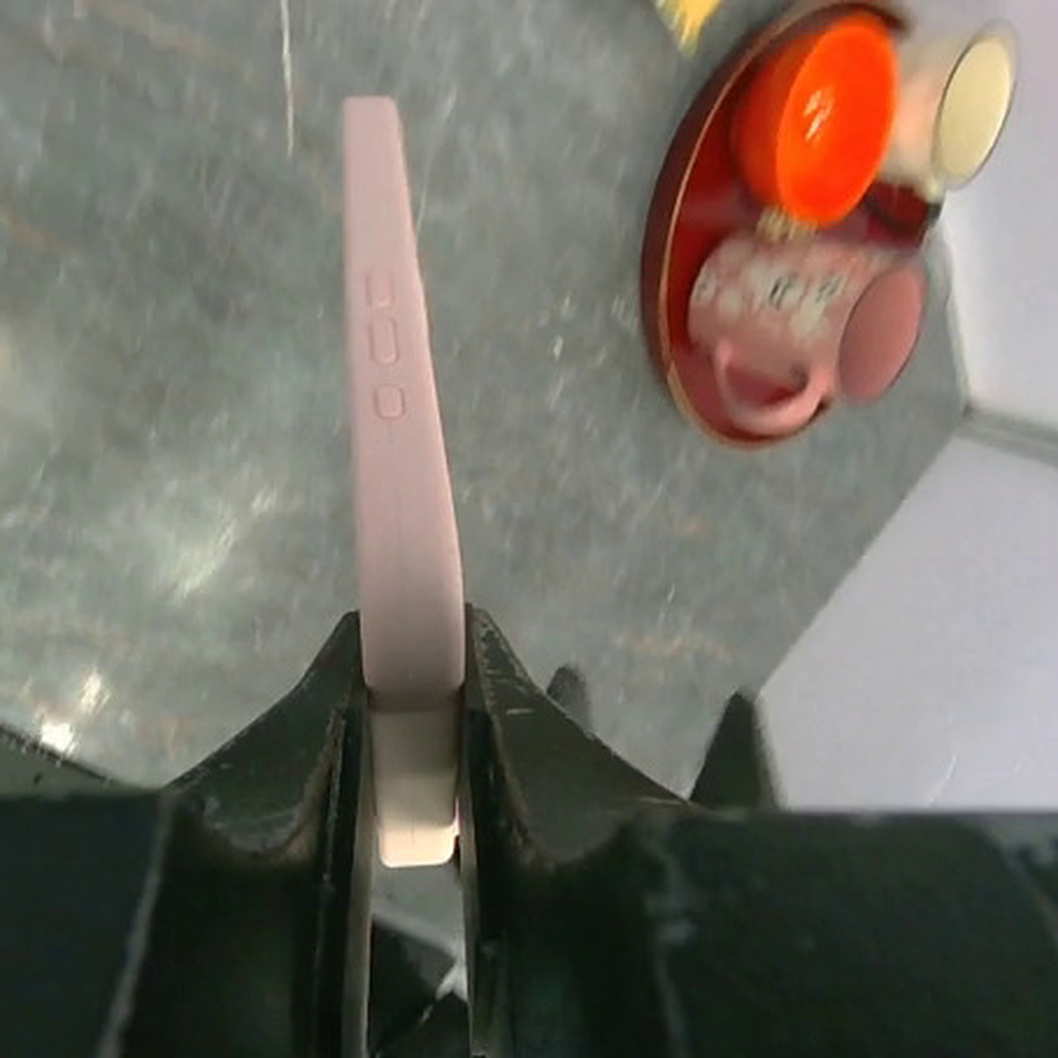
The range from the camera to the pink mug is 53 cm.
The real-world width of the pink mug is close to 14 cm.
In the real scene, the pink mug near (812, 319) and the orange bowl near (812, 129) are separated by 13 cm, point to point.
